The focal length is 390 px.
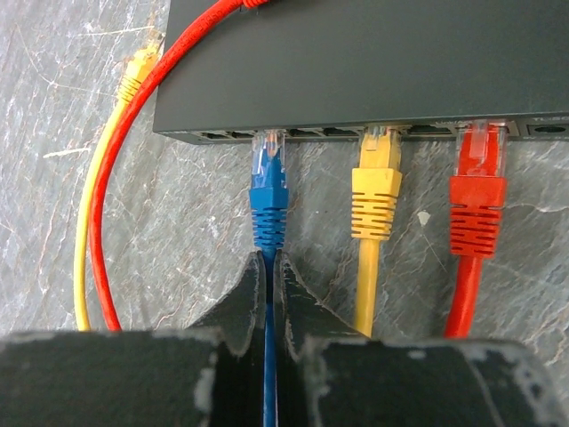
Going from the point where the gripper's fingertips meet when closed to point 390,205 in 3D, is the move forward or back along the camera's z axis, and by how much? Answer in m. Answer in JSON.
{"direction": "back", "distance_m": 0.035}

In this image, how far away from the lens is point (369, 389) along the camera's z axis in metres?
0.031

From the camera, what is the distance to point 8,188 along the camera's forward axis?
1.065ft

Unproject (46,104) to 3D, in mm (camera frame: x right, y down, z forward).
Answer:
(-185, -85, 295)

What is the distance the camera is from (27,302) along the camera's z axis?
0.285m

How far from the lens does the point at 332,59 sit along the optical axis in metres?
0.120

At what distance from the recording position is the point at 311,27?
126 mm

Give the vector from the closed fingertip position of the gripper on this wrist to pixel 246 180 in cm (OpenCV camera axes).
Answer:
(-1.2, -3.4, 2.0)

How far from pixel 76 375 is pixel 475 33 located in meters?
0.111

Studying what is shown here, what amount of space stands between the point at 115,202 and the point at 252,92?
13.2cm

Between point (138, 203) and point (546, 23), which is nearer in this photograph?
point (546, 23)

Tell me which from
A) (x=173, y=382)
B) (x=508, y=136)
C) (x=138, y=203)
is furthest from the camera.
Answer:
(x=138, y=203)

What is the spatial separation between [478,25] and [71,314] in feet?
0.869

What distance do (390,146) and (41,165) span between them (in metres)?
0.282

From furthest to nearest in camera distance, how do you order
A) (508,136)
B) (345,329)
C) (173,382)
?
(508,136), (345,329), (173,382)

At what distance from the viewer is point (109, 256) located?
22.6cm

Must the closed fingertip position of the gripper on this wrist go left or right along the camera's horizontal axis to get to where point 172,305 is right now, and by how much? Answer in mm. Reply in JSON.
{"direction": "left", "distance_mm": 52}

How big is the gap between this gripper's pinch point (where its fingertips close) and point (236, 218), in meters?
0.032

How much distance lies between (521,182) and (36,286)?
0.309 meters

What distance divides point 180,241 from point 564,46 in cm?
16.3

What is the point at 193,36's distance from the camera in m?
0.153

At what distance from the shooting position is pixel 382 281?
5.13 inches

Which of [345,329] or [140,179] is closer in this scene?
[345,329]

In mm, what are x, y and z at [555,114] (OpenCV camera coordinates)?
(61, -22, 87)

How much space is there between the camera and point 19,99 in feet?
1.074

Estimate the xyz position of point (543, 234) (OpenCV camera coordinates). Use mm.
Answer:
(71, 6, 106)

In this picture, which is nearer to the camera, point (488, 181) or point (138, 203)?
point (488, 181)
